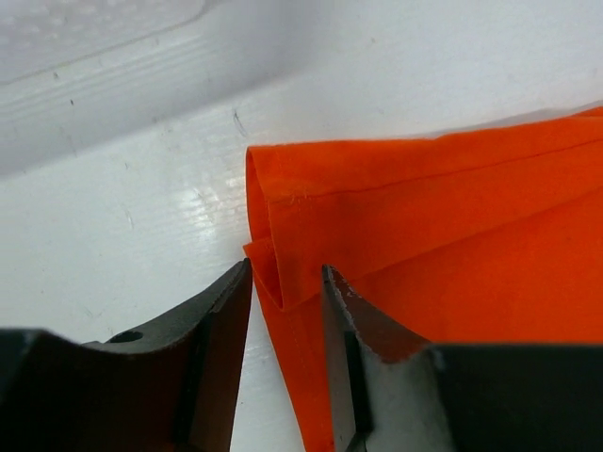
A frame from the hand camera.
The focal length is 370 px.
How far away from the viewer does point [225, 131] sit? Tell me briefly.
It's roughly 19.1 cm from the lens.
Give me the depth of point [402, 72]. Tell me briefly.
19.0 cm from the camera.
what is distance of point [187, 115] to the camera
Tell me briefly.
19.1 cm, roughly.
is the camera less than 7.7 cm away from point [260, 258]
(Y/N)
N.
Along the viewing direction, how far away is point [519, 326]? Tell me briefly.
Approximately 19.1 cm.
